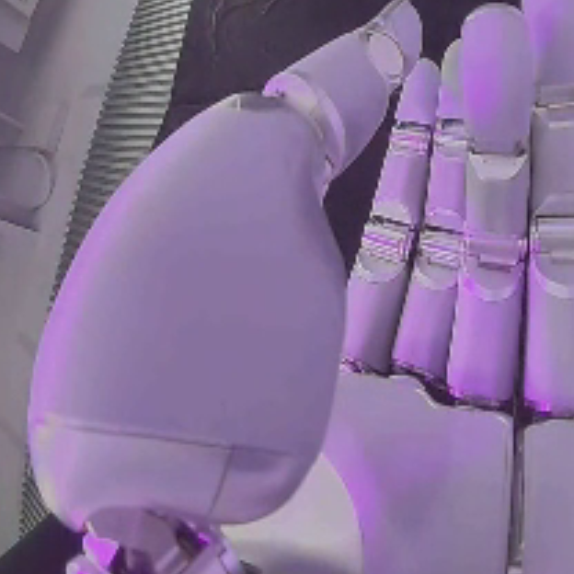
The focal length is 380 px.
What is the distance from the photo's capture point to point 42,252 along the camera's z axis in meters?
1.61

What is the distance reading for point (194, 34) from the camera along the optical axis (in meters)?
1.12

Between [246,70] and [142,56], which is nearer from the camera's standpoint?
[246,70]

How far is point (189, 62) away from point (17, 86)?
1198 millimetres

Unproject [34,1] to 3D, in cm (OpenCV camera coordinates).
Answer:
(-140.1, -110.7, 149.0)

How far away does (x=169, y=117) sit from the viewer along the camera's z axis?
3.733 feet

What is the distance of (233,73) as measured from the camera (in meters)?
1.00

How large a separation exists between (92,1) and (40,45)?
1.153 feet

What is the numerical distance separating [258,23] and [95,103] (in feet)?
3.24

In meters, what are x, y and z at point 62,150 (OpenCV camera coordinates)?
(-1.099, -0.463, 1.583)

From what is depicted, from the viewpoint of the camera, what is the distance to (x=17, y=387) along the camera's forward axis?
63.39 inches

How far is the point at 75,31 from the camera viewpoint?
5.162 feet

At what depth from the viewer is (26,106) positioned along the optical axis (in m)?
1.59

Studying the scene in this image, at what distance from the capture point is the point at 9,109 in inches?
61.12

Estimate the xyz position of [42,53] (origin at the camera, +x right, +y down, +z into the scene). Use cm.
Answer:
(-133.3, -89.3, 158.3)

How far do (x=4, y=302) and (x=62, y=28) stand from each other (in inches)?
45.88

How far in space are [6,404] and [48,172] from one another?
0.92 m

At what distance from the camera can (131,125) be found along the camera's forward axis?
4.258ft

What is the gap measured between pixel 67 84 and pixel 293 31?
4.349ft
